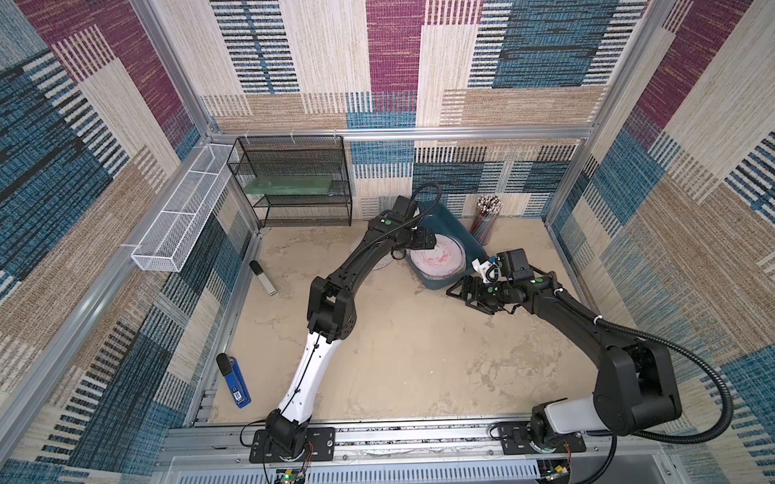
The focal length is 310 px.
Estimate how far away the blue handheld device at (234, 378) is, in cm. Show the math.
Actual span ≈ 16.1 cm
Edges: (221, 352), (248, 405)
Apparent span = √((248 − 221)² + (405 − 352)²) = 59 px
Distance = focal length × actual span / apparent span = 310 × 16.1 / 59 = 84.6 cm
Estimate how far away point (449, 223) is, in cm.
117.0
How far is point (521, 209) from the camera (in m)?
1.25
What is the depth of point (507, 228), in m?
1.22
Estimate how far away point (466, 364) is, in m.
0.87
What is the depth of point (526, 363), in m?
0.87
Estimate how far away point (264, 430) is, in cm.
77.2
